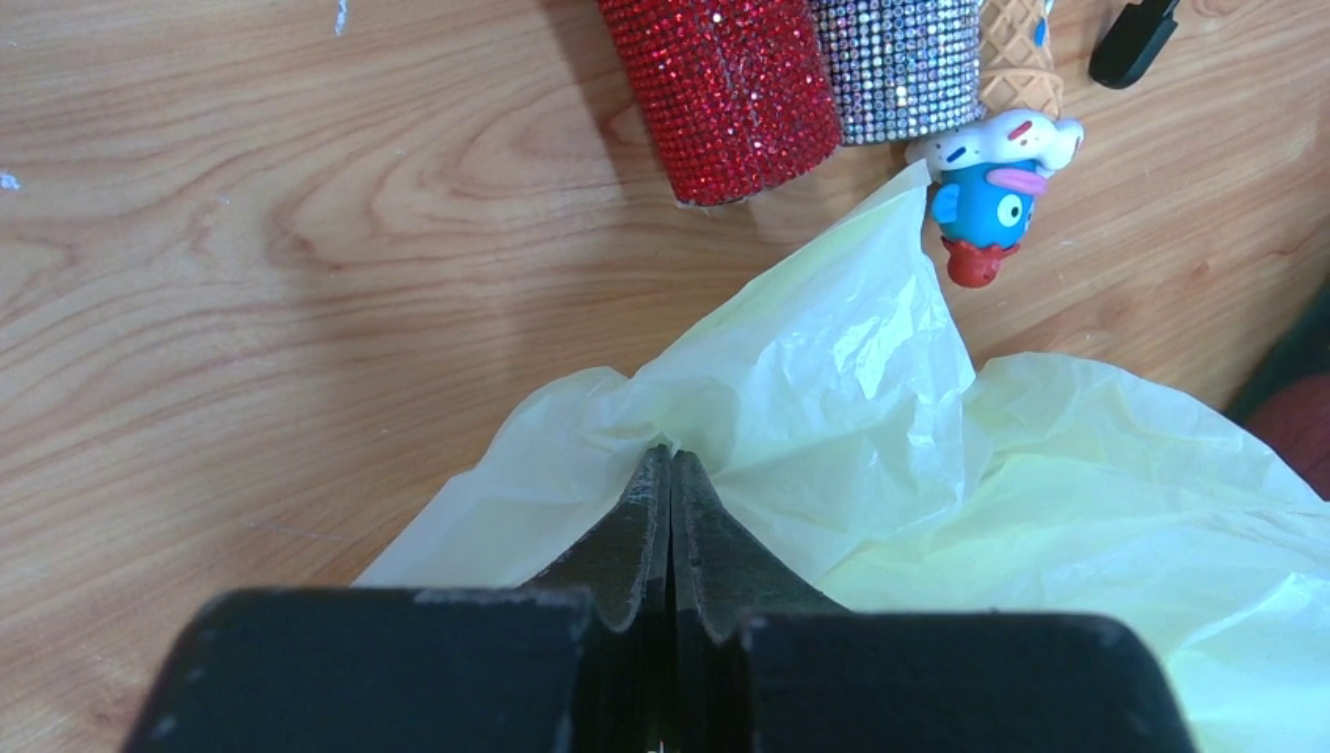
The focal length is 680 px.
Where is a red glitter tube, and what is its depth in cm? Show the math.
Location: (722, 58)
Opposite edges: (642, 111), (816, 41)
Size in the image = √((816 - 642)² + (111 - 41)²) = 188 px
Physical size ≈ 3.7 cm
Distance from the camera = focal length × physical size / size in the image = 680 × 3.7 / 188 = 13.4 cm
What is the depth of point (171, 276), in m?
0.130
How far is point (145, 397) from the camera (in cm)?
13.4
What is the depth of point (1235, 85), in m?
0.241
